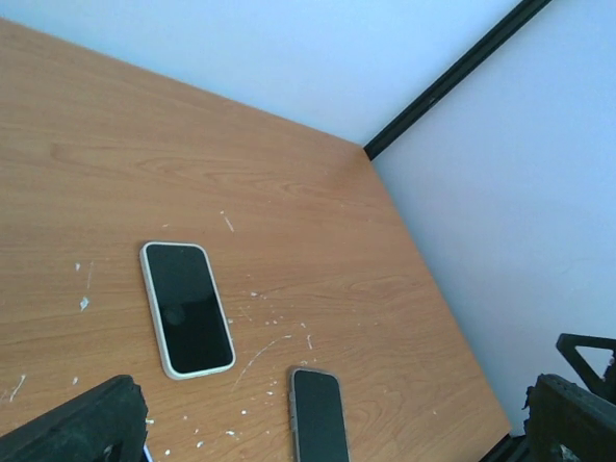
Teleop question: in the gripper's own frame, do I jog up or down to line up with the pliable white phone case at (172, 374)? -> down
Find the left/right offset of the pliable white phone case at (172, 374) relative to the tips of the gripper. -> left by 15.1 cm
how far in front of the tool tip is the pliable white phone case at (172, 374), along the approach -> ~22.1 cm
